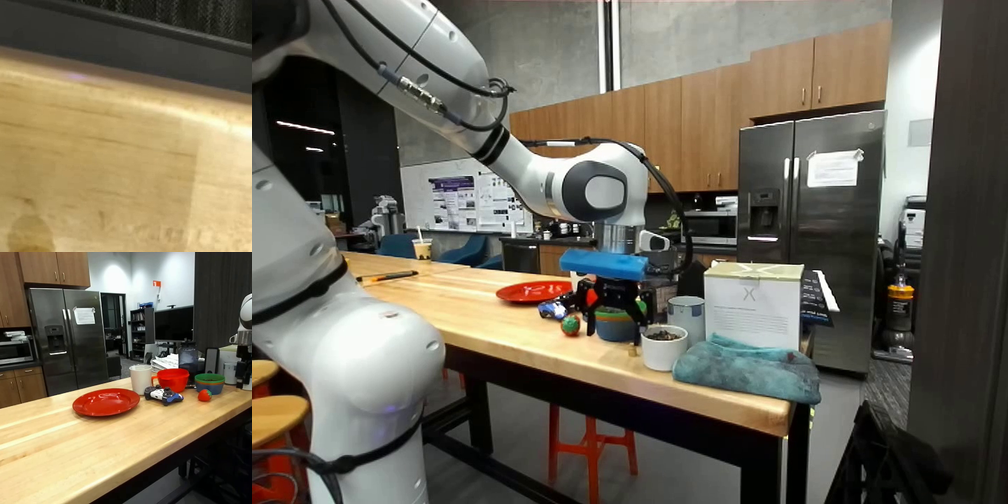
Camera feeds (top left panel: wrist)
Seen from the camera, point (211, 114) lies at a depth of 18.6 cm.
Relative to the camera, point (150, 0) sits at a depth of 98.9 cm.
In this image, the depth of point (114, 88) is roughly 17.8 cm.
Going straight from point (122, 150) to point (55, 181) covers 2.4 cm.
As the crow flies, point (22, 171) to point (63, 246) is 3.1 cm.
